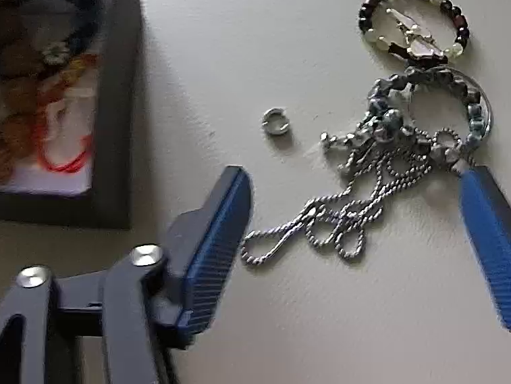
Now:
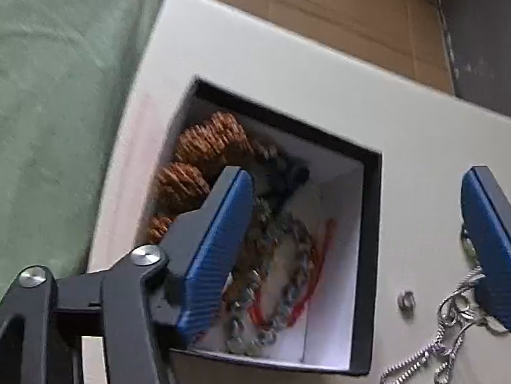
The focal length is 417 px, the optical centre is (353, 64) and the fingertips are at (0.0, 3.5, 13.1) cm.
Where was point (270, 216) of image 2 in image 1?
[69, 56]
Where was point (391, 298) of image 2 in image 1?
[255, 121]
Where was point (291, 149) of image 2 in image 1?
out of view
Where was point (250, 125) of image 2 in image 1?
out of view
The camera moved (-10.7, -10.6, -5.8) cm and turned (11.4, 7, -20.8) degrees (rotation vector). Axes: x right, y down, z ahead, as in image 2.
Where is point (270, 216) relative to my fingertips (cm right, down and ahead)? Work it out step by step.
Same point in image 1: (69, 56)
Lens distortion: too large to triangulate
Depth: about 20.7 cm
Right of the camera: about -4.4 cm
Down from the camera: about 8.0 cm
From the fingertips = (right, down, depth) - fingertips = (-4.4, 8.0, 20.7) - (0.0, 3.5, 13.1) = (-4.4, 4.5, 7.6) cm
Between the fingers? no
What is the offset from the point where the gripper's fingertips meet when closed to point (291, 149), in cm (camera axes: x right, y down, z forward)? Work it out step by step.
Same point in image 1: out of view, so can't triangulate
Depth: about 20.6 cm
Right of the camera = (x - centre x) * depth / focal length = (291 - 353) * 20.6 / 417 = -3.1 cm
Down from the camera = (y - centre y) * depth / focal length = (149 - 64) * 20.6 / 417 = 4.2 cm
From the fingertips = (right, down, depth) - fingertips = (-3.1, 4.2, 20.6) - (0.0, 3.5, 13.1) = (-3.1, 0.7, 7.5) cm
Between the fingers? no
